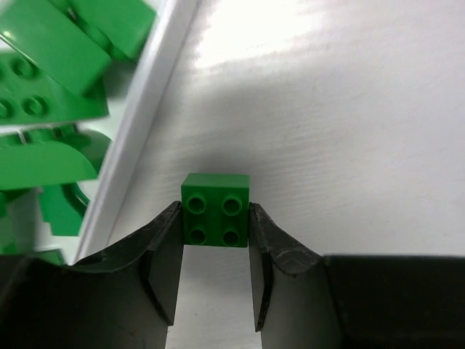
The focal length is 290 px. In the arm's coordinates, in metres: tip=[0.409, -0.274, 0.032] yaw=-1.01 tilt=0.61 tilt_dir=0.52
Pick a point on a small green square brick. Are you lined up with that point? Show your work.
Small green square brick: at (215, 199)
Where the gripper would land if lowered straight down: (216, 209)
Gap right in the picture ≈ -0.001 m
Gap up in the picture ≈ 0.012 m
Picture right, in the arm's axes = (cos(yaw), sin(yaw)) = (cos(-1.01), sin(-1.01)) = (0.532, -0.847)
Picture up, in the arm's axes = (-sin(yaw), cos(yaw)) = (0.847, 0.532)
Move = gap right × picture right + gap up × picture up = -0.001 × (0.532, -0.847) + 0.012 × (0.847, 0.532) = (0.010, 0.007) m
Goal = tip + move = (0.409, -0.274) + (0.010, 0.007) = (0.419, -0.267) m
Distance to move = √(0.010² + 0.007²) = 0.012 m
Lined up (within 0.02 m)? 0.012 < 0.02, so yes
